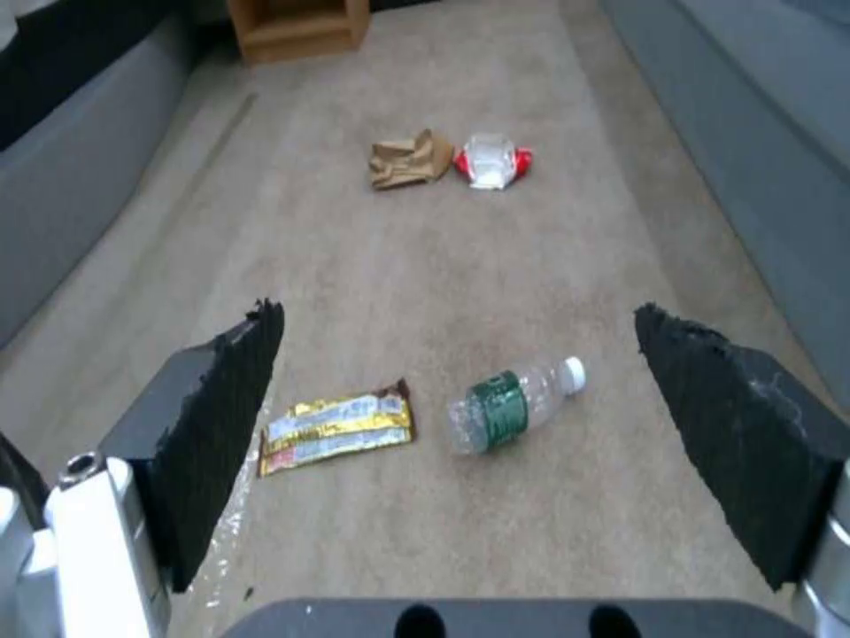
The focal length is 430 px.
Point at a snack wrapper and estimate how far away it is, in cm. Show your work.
Position in the image: (317, 431)
Edge pixels: (261, 444), (410, 409)
Apparent size = sqrt((410 - 261)**2 + (444 - 409)**2) = 153 px
Real size ~ 19.8 cm
Depth = focal length * real size / apparent size = 430 * 19.8 / 153 = 55.6 cm
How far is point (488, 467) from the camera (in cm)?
51.2
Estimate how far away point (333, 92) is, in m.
1.234
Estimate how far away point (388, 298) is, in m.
0.703
